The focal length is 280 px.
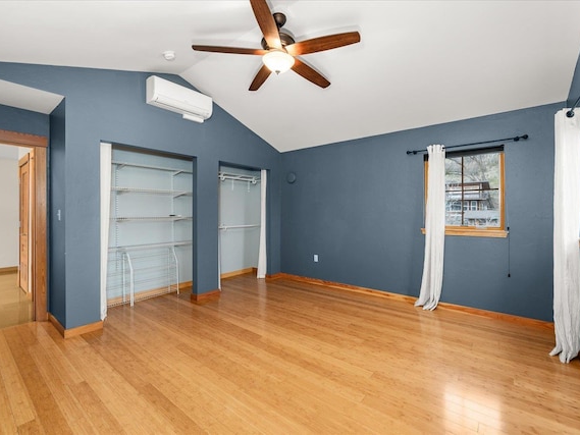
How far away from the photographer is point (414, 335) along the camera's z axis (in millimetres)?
2797

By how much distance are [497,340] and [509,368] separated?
0.53 meters

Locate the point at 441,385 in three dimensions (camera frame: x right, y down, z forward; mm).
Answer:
(1096, 1210, 1971)

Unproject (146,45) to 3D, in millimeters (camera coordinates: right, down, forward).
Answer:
(-1345, -1620, 2667)

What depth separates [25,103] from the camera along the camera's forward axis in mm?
2946

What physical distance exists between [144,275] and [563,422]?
4540mm

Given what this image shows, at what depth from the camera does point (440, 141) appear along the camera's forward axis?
142 inches

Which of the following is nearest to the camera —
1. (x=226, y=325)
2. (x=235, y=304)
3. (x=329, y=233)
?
(x=226, y=325)

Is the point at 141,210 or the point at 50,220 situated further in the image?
the point at 141,210

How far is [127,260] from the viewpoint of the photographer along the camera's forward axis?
12.7 feet

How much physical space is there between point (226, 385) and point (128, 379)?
75 cm

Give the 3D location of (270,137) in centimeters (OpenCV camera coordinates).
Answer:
(-33, -140, 487)

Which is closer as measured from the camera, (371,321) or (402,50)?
(402,50)

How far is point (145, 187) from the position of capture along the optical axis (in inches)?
162

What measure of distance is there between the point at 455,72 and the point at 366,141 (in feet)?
5.29

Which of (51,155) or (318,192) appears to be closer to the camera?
(51,155)

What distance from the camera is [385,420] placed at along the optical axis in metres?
1.64

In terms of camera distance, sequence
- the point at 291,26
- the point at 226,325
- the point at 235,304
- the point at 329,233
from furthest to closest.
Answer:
the point at 329,233
the point at 235,304
the point at 226,325
the point at 291,26

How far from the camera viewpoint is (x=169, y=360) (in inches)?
93.6

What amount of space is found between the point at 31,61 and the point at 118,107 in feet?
2.42

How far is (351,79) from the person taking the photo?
3.17 metres

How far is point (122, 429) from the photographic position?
1621 millimetres

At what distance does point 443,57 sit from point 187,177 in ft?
12.6
